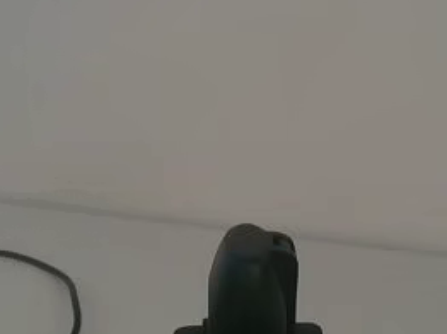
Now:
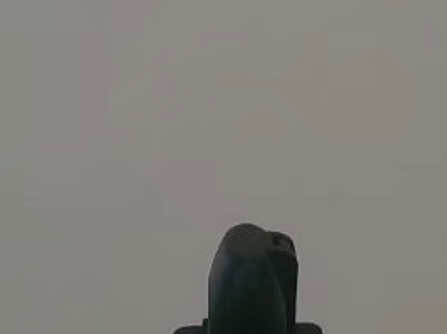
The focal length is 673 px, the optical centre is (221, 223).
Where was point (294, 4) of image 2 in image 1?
out of view
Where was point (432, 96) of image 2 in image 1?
out of view
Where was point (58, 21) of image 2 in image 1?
out of view
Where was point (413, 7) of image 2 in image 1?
out of view
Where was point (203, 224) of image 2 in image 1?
out of view
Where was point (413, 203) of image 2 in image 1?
out of view
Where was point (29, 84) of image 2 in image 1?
out of view
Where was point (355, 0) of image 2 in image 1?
out of view
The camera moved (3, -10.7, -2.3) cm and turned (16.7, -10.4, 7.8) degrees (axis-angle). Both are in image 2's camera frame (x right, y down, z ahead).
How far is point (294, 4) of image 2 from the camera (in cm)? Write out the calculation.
Match in image 1: out of view, so can't triangulate
Depth by eye ≈ 48.2 cm
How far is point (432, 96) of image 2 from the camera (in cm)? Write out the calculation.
Match in image 1: out of view, so can't triangulate
Depth by eye ≈ 47.1 cm
